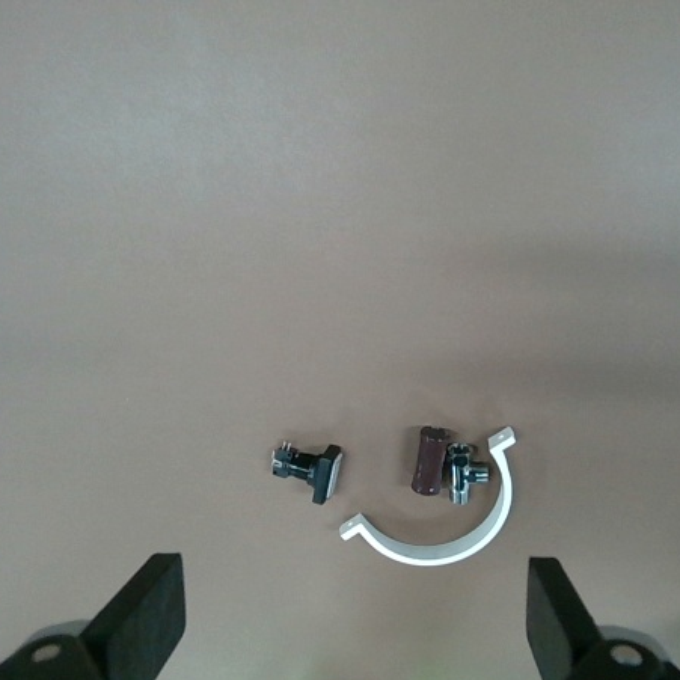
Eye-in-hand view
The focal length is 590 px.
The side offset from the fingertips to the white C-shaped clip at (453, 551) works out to 0.071 m to the right.
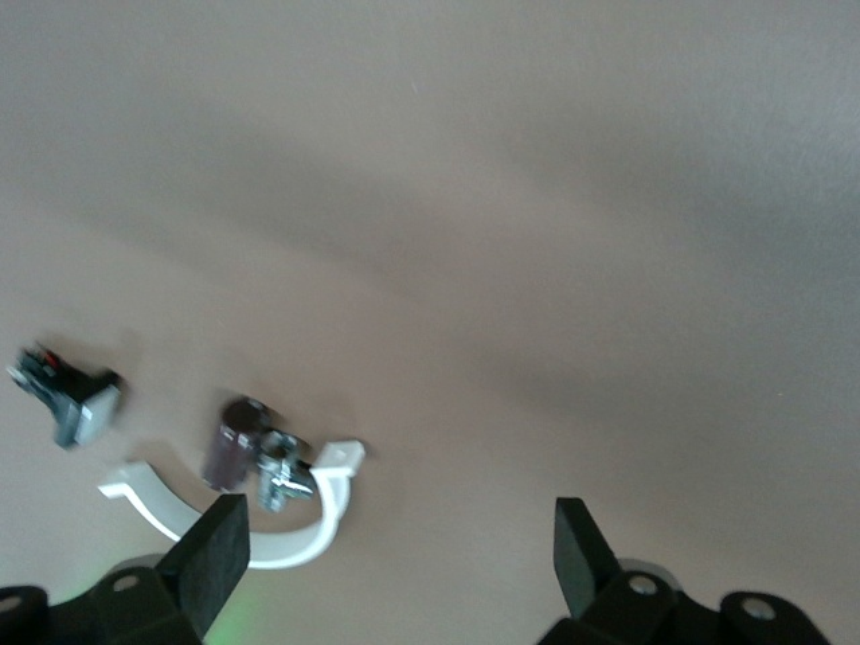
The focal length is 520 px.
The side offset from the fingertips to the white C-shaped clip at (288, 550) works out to 0.095 m to the left.
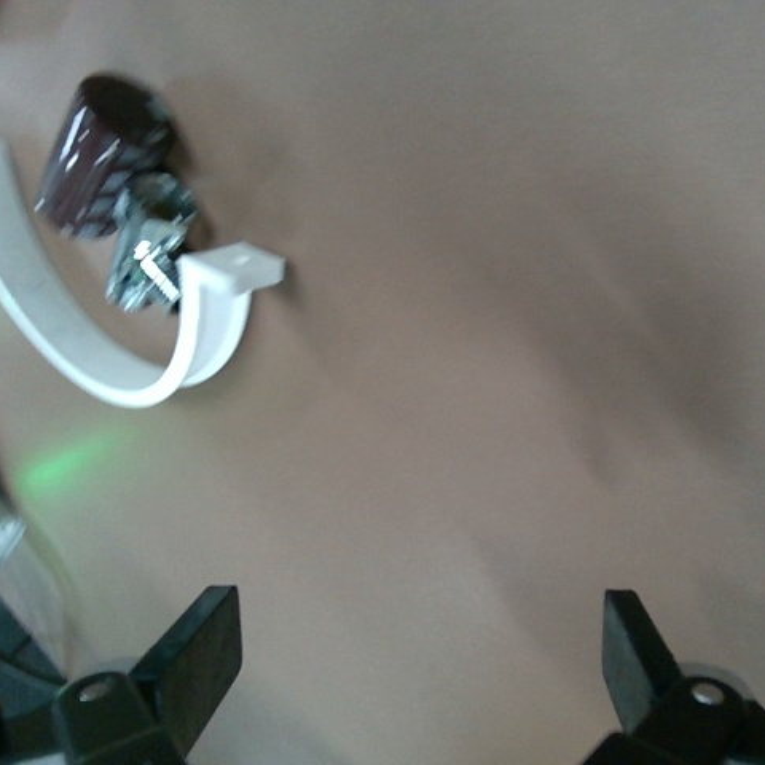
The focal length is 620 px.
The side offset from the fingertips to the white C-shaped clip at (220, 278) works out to 0.068 m to the left.
